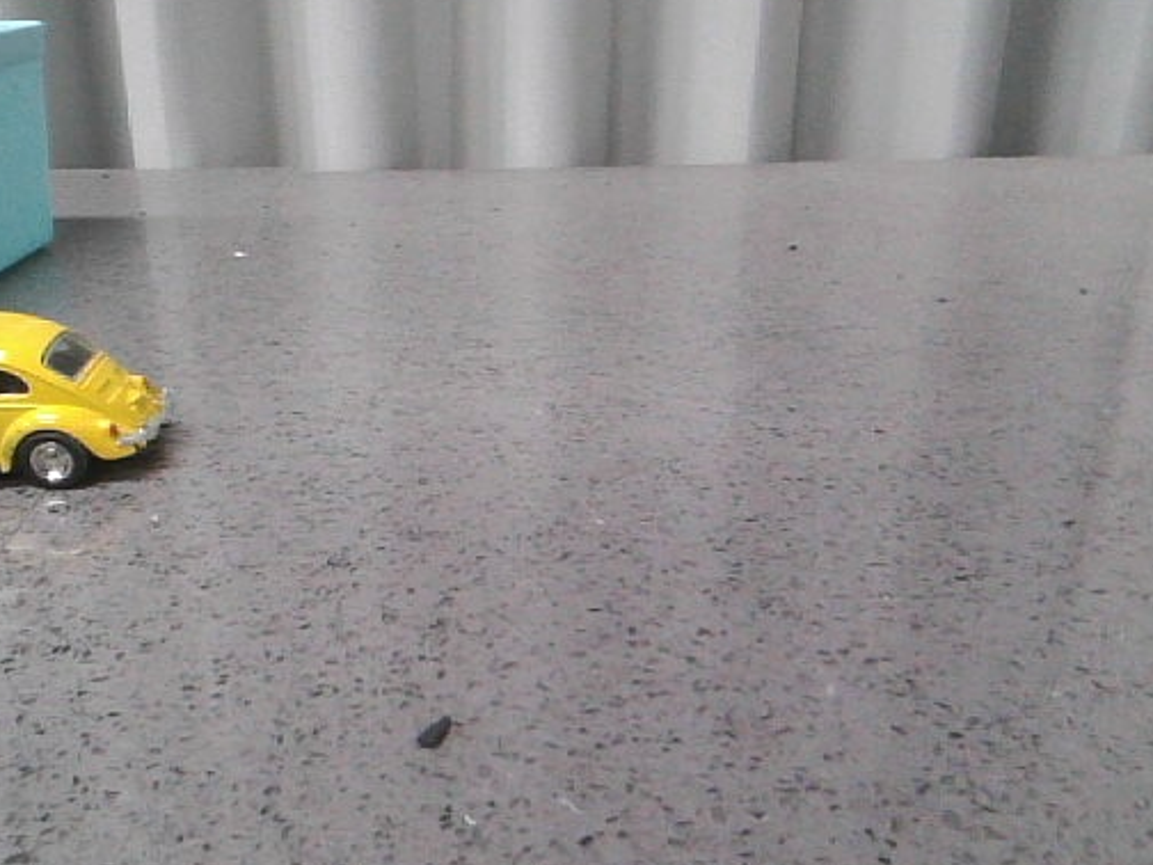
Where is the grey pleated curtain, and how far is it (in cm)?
(184, 28), 70.8 cm
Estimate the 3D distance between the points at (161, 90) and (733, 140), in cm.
36.3
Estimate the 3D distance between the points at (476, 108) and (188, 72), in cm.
19.6
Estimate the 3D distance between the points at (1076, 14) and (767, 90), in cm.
20.6
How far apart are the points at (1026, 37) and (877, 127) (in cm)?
13.1
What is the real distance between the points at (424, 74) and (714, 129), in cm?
19.6
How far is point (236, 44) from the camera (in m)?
0.750
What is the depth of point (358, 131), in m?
0.715
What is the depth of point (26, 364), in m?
0.302
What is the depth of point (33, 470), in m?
0.305
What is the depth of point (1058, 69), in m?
0.739
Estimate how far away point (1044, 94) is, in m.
0.754
